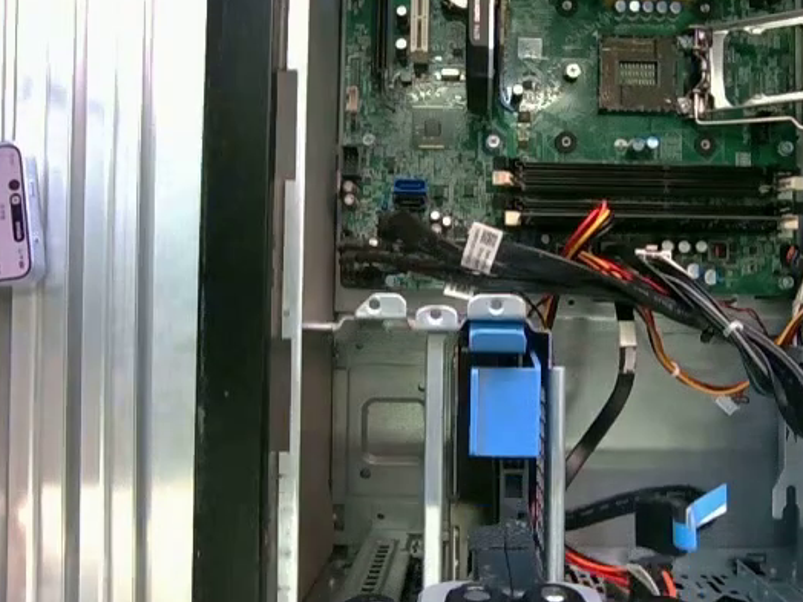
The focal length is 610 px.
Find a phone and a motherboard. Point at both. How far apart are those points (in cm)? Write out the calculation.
Phone: pixel (9, 216), depth ≈ 32.9 cm
Motherboard: pixel (520, 74), depth ≈ 32.6 cm
Offset across the image ≈ 28.9 cm
Depth offset = 32.9 − 32.6 = 0.3 cm
Straight-line distance = √(offset across the image² + depth offset²) = √(28.9² + 0.3²) = 28.9 cm
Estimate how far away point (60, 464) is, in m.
0.335
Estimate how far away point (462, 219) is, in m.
0.323
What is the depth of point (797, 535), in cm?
32.5
